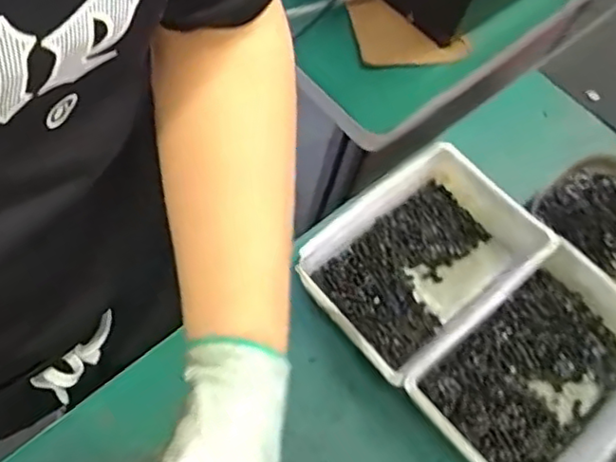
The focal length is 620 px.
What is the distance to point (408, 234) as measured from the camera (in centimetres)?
61.4

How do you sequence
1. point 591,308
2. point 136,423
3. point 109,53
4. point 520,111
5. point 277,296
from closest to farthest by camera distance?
point 109,53, point 277,296, point 136,423, point 591,308, point 520,111

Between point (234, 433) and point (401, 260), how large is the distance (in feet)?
1.132

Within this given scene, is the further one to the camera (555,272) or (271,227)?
(555,272)

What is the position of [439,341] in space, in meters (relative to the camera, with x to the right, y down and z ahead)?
(0.103, 0.089, 0.529)

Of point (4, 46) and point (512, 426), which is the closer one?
point (4, 46)

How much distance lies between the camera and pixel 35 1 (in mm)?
180

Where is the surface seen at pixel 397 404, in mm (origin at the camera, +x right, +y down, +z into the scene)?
(74, 150, 558)

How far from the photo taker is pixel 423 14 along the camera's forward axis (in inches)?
27.75

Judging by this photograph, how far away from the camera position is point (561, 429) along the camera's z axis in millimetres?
551

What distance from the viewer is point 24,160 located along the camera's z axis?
25.5 centimetres

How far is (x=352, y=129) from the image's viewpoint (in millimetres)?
676

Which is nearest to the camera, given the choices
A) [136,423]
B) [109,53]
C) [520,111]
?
[109,53]

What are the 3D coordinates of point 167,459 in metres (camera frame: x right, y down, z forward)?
(-0.065, 0.105, 0.279)

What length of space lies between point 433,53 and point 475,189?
0.194 meters

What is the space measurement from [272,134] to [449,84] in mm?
430

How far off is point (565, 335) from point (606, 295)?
4.8 centimetres

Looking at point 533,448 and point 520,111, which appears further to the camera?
point 520,111

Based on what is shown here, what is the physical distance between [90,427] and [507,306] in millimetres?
380

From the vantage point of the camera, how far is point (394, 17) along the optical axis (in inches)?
28.77

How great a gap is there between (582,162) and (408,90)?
183 millimetres

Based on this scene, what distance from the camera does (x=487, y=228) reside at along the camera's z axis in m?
0.624

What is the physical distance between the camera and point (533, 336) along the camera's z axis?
0.579 m
